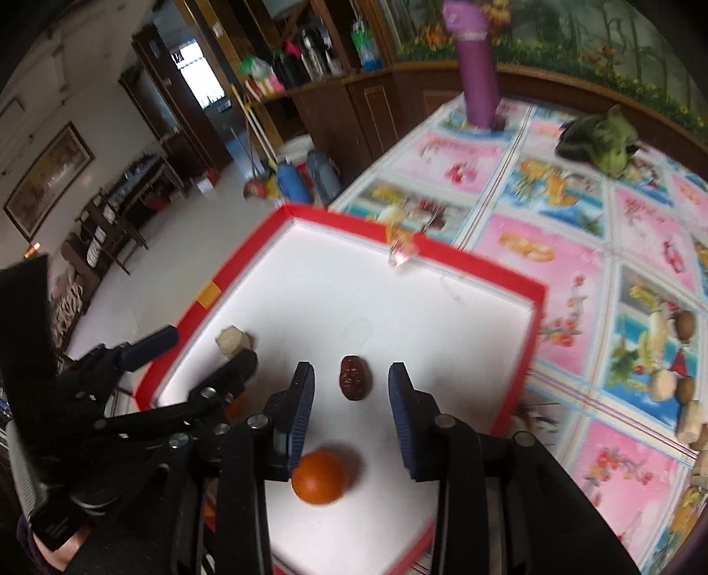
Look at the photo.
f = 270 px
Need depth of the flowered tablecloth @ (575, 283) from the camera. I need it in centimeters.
16.2 centimeters
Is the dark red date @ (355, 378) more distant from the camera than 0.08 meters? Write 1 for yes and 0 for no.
1
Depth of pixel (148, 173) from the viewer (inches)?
90.1 inches
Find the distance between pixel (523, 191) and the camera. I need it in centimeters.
23.1 centimeters
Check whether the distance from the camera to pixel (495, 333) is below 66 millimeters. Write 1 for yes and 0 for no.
0
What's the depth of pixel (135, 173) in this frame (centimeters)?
230.2 centimeters
